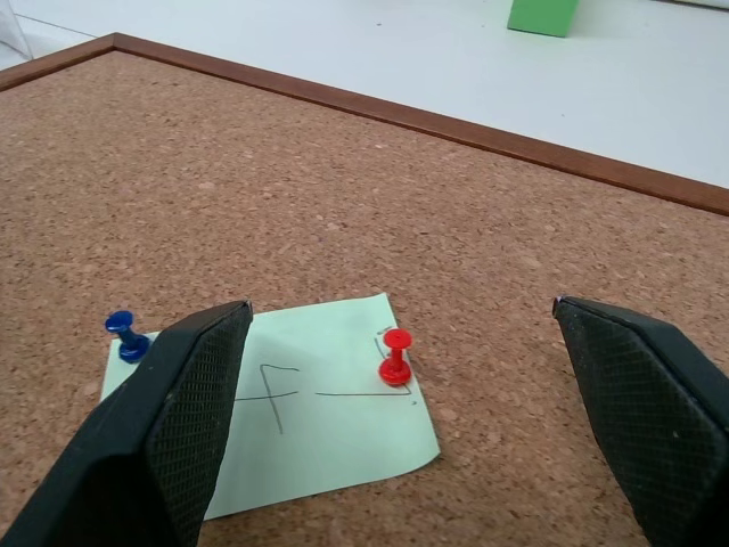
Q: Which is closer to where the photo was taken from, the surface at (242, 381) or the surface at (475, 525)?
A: The surface at (475, 525).
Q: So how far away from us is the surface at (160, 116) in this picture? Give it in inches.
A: The depth is 8.2 in.
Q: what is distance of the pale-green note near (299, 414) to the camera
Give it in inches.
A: That's 4.2 in.
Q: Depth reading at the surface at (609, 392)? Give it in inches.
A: 3.2 in, roughly.
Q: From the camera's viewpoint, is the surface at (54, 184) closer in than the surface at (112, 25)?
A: Yes.
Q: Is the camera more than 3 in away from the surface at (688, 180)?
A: Yes.
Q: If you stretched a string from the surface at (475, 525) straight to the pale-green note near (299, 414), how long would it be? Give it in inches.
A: Straight line: 1.8 in.
